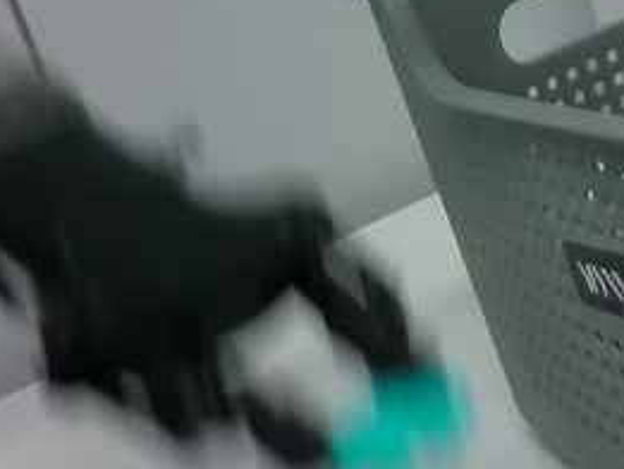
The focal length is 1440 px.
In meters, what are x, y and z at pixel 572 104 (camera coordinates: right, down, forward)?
(0.108, -0.054, 0.597)

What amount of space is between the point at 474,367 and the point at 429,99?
0.21 metres

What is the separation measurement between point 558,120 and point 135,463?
361mm

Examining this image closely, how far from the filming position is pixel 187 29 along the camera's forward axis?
874mm

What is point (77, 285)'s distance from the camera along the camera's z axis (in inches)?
17.28

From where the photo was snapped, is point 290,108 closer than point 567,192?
No

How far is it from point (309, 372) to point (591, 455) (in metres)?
0.24

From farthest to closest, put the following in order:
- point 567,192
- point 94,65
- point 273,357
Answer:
point 94,65, point 273,357, point 567,192

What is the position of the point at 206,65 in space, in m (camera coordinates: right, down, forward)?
(-0.064, -0.103, 0.883)

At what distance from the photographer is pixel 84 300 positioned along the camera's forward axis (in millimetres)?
437

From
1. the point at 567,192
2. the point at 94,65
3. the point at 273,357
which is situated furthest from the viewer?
the point at 94,65

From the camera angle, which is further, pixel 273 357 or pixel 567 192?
pixel 273 357

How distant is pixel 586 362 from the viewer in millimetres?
467

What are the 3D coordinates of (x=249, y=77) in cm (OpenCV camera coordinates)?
(-3.9, -9.7, 89.3)

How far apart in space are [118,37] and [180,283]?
17.73 inches

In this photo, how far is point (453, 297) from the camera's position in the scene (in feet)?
2.44

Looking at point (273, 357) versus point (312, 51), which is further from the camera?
point (312, 51)

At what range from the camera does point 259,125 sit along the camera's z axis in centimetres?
90.2

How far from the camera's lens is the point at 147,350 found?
43.6 cm

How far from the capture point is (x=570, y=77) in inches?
23.42

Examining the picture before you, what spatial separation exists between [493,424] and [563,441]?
7.3 centimetres

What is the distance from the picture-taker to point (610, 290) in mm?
424

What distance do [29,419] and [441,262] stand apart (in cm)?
23.8
